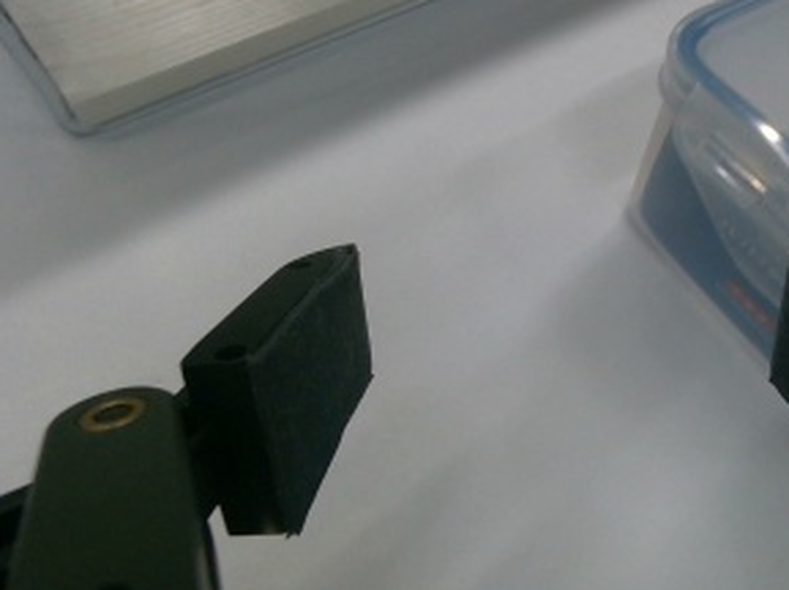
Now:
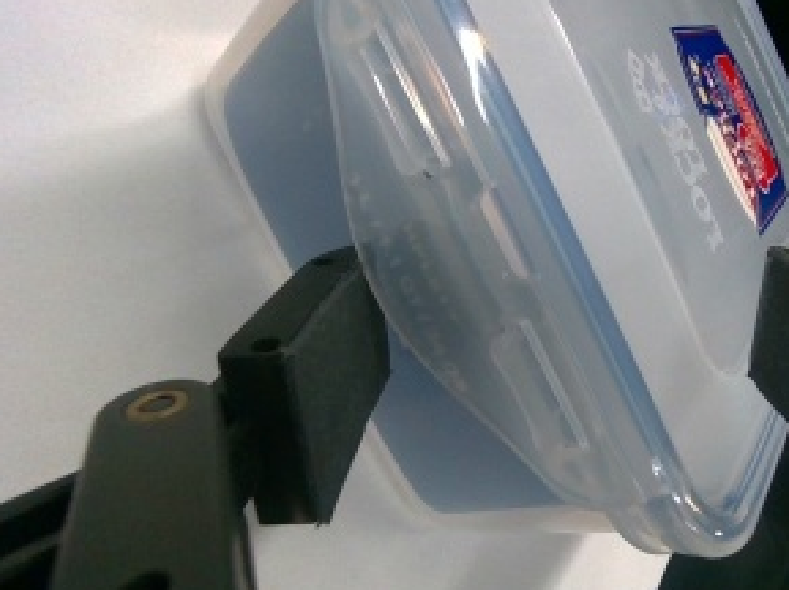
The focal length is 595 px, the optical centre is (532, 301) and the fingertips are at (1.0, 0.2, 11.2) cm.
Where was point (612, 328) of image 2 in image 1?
out of view
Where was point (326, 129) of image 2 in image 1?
[698, 202]
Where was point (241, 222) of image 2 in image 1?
[668, 275]
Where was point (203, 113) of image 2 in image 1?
[631, 220]
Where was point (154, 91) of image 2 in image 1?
[604, 219]
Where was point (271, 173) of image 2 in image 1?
[677, 238]
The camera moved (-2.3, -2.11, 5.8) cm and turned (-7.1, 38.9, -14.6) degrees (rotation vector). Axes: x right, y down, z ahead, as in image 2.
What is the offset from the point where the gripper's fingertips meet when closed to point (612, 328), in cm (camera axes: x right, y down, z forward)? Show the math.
Same point in image 1: out of view, so can't triangulate
Depth by eye ≈ 8.5 cm
Right of the camera = (x − centre x) × depth / focal length = (612 − 532) × 8.5 / 595 = 1.1 cm
Down from the camera = (y − centre y) × depth / focal length = (328 − 301) × 8.5 / 595 = 0.4 cm
From the fingertips = (right, down, depth) − fingertips = (1.1, 0.4, 8.5) − (1.0, 0.2, 11.2) = (0.1, 0.2, -2.7) cm
Would the fingertips close on that exact spot? maybe
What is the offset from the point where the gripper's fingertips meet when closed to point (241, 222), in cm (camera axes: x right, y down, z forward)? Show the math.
Same point in image 1: (668, 275)
Lens distortion: small
With the camera's turn undone = (668, 275) rotated by (7.1, -38.9, 14.6) degrees = (258, 175)
Shift in y = 175 − 222 = -47 px
Pixels from centre = 175 − 301 = -126 px
Depth = (focal length × move down − pixels from centre × move ahead) / shift = (595 × (-2.11) − (-126) × 5.8) / (-47) = (-1255.45 − (-730.8)) / (-47) = -524.65 / (-47) = 11.2 cm
Right of the camera = (x − centre x) × depth / focal length = (241 − 532) × 11.2 / 595 = -5.5 cm
Down from the camera = (y − centre y) × depth / focal length = (222 − 301) × 11.2 / 595 = -1.5 cm
From the fingertips = (right, down, depth) − fingertips = (-5.5, -1.5, 11.2) − (1.0, 0.2, 11.2) = (-6.5, -1.7, 0.0) cm
Would the fingertips close on that exact spot? no
